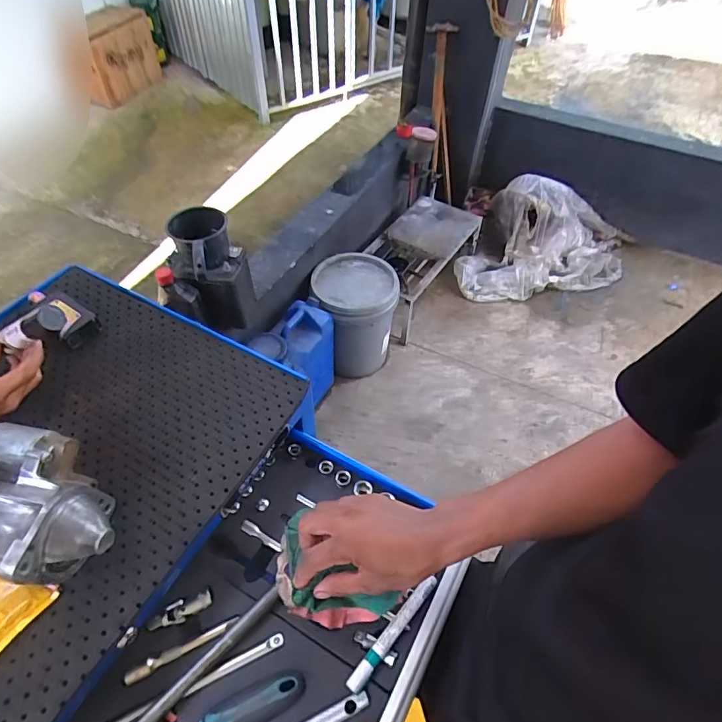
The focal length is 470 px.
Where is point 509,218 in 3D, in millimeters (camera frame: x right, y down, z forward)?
(759, -731, 2400)

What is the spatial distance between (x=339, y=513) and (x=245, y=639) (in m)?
0.199

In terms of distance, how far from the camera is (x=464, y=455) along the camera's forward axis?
1.642 metres

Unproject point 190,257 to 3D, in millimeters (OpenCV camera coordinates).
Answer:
(-412, -251, 1129)

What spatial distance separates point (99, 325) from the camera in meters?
0.682

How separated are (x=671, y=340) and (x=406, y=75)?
6.892 feet

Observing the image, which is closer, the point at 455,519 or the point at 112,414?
the point at 455,519

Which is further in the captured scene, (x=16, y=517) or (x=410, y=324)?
(x=410, y=324)

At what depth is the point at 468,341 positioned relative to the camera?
198.5cm

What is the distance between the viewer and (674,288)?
2402 millimetres

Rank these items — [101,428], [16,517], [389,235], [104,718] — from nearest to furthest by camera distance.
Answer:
[16,517]
[104,718]
[101,428]
[389,235]

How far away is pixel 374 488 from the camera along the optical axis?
2.023ft

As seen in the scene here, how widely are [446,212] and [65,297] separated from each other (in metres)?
1.794

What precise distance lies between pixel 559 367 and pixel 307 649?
5.604 ft

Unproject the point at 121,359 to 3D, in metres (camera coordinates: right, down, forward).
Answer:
(-0.333, -0.002, 0.652)

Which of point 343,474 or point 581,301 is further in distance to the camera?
point 581,301

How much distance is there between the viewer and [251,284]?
1.369m

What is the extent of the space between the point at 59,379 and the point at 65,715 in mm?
387

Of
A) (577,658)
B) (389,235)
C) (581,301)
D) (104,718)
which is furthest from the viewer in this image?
(581,301)

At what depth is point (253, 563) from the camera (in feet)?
1.867

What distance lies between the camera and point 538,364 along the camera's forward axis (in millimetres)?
1950

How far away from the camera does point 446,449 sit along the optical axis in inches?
65.10

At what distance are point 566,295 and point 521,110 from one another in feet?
3.523
